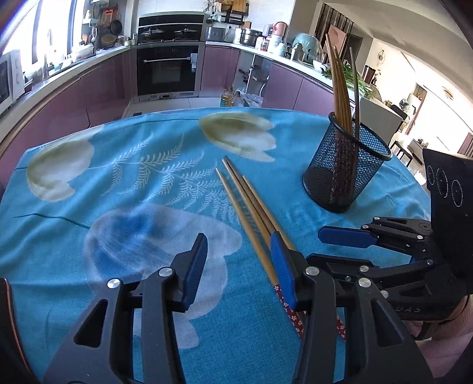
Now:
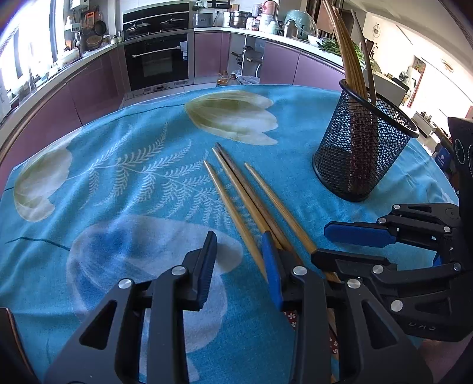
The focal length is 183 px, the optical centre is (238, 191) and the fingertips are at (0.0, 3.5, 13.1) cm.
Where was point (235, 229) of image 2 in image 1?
[236, 223]
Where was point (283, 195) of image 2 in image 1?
[276, 202]
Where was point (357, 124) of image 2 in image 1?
[341, 149]
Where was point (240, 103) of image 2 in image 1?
[245, 124]
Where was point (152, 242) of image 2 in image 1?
[170, 227]
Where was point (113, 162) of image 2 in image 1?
[136, 160]
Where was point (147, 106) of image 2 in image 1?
[166, 116]
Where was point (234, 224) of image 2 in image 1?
[237, 219]
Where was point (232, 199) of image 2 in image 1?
[237, 200]
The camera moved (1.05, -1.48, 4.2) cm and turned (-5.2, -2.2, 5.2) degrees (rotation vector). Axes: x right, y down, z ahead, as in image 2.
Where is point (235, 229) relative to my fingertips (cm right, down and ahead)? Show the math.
Same point in image 1: (236, 223)
Lens distortion: small
Corrected for the turn = (236, 223) rotated by (5.2, 2.2, -5.2) degrees = (245, 206)
Disparity in y = 206 - 229 = -23 px
Pixels from centre = 206 - 191 = 15 px
Depth = (focal length * move down - pixels from centre * move ahead) / disparity = (183 * (-1.48) - 15 * 4.2) / (-23) = (-270.84 - 63) / (-23) = -333.84 / (-23) = 14.5 cm
Right of the camera = (x - centre x) * depth / focal length = (235 - 238) * 14.5 / 183 = -0.2 cm
Down from the camera = (y - centre y) * depth / focal length = (229 - 191) * 14.5 / 183 = 3.0 cm
Offset = (right, down, depth) - fingertips = (-0.2, 3.0, 14.5) - (0.0, 3.5, 13.1) = (-0.2, -0.5, 1.4) cm
If I closed now, would that point be between the fingertips? maybe
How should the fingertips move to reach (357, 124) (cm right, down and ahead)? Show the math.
Same point in image 1: (341, 149)
Lens distortion: too large to triangulate
Depth ~ 13.0 cm
Right of the camera ~ 10.7 cm
Down from the camera ~ -6.0 cm
Offset = (right, down, depth) - fingertips = (10.7, -6.0, 13.0) - (0.0, 3.5, 13.1) = (10.7, -9.5, -0.1) cm
If I closed now, would that point be between the fingertips? no
